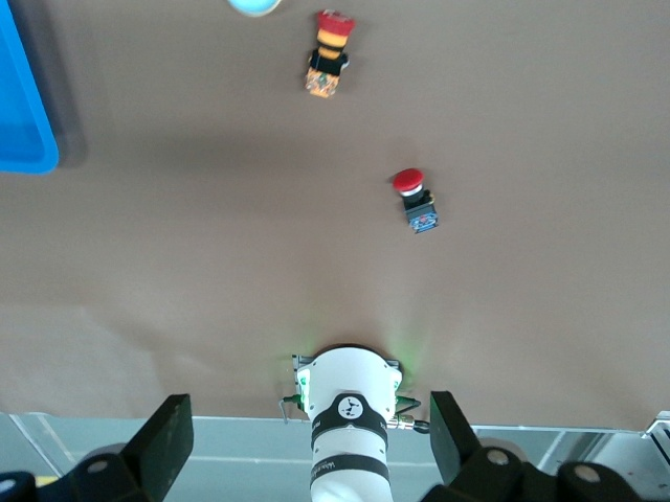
Operator: Find the distance between the surface at [378, 266] and the camera. In cm, please. Roughly is fine. Tell me briefly.
Robot: The depth of the surface at [378, 266] is 59 centimetres.
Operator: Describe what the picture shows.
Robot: A plain greyish-brown surface holds two small toy-like items with red tops, with part of a blue container at the left edge, a light blue round item at the top edge, and a white robot arm and dark gripper fingers at the bottom.
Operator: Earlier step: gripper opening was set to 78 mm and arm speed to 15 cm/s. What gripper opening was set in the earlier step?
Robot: The gripper opening was set to 78 mm.
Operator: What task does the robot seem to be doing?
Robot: It seems to be getting ready to pick up small items from the table, though the photo doesn't show for certain what comes next.
